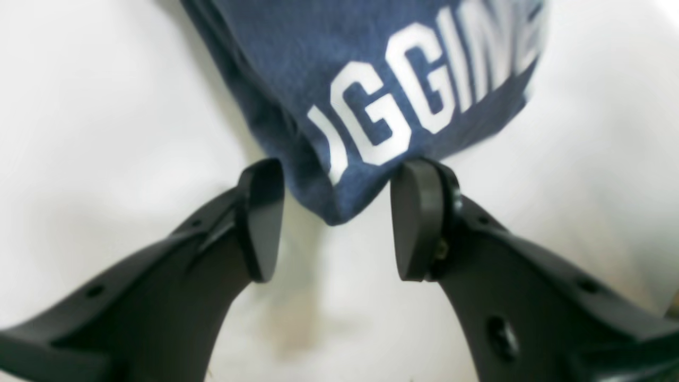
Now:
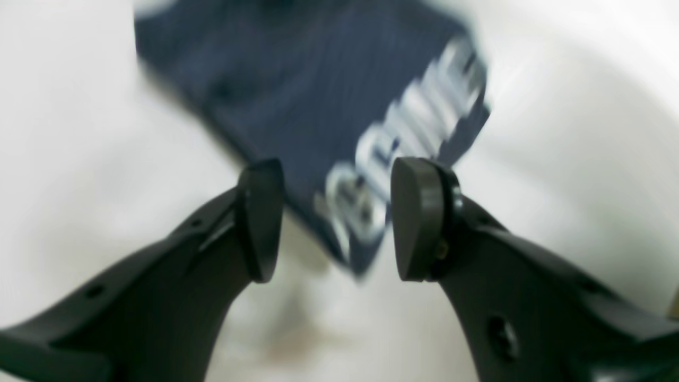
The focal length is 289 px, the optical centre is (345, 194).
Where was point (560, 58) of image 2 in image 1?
out of view
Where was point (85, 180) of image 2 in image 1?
[48, 71]
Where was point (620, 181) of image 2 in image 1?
[662, 123]
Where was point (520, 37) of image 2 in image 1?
out of view
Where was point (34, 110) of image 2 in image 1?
out of view
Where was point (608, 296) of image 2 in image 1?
on the gripper
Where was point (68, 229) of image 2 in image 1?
[27, 129]
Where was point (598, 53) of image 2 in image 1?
out of view
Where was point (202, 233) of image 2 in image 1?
on the gripper
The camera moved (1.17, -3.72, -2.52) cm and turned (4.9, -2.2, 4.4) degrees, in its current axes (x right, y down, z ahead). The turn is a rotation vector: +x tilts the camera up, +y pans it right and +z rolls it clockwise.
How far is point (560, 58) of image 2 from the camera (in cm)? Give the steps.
Same point in image 1: out of view, so can't triangulate
Depth by eye ≈ 20.7 cm
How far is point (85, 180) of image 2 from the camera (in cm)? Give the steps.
Same point in image 1: (48, 71)
Lens distortion: too large to triangulate
Depth by eye ≈ 21.7 cm
